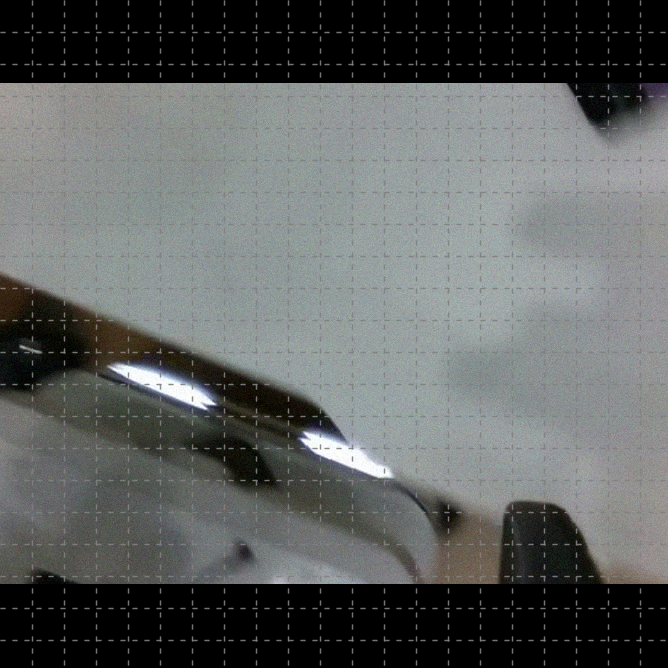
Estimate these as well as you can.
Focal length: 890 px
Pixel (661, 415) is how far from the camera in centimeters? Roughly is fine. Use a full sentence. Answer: Pixel (661, 415) appears at a camera distance of 48 cm.
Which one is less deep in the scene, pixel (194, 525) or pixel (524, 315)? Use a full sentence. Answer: Between pixel (194, 525) and pixel (524, 315), the one that comes first in depth is pixel (524, 315).
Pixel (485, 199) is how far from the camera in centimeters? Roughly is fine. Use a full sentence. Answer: Looking through the camera, pixel (485, 199) is about 48 cm away.
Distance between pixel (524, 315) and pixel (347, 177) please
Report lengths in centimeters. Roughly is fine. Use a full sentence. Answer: Pixel (347, 177) lies at a distance from pixel (524, 315) of about 12 cm.
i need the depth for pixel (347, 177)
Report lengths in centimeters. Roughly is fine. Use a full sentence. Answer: Pixel (347, 177) is at a depth of 49 cm.
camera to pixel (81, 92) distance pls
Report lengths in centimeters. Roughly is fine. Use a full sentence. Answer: The camera sees pixel (81, 92) at a depth of 51 cm.
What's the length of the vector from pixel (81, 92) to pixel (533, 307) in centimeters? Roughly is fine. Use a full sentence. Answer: Measured in 3D, the distance from pixel (81, 92) to pixel (533, 307) is 28 cm.
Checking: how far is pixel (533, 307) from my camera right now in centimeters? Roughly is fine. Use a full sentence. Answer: The range from the camera to pixel (533, 307) is 48 cm.
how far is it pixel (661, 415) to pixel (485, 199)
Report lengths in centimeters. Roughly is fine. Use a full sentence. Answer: Pixel (661, 415) and pixel (485, 199) are 15 cm apart.
